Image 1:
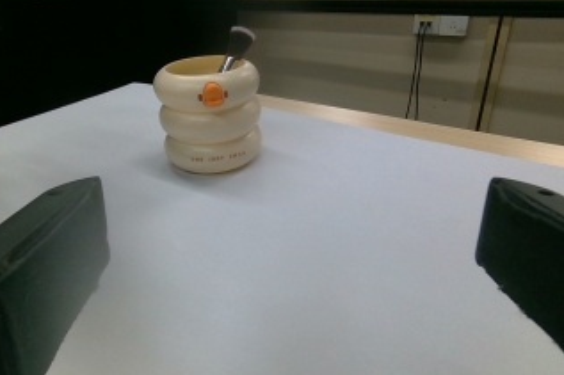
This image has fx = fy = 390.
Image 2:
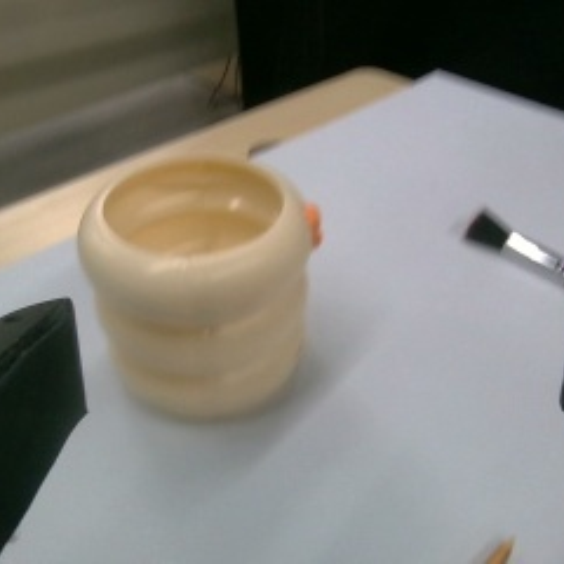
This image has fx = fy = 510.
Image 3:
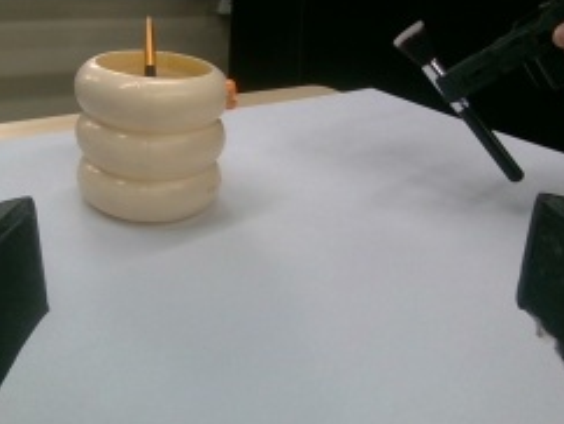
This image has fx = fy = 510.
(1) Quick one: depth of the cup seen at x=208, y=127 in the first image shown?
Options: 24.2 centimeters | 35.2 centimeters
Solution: 35.2 centimeters
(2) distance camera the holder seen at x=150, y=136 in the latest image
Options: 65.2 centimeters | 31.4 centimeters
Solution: 31.4 centimeters
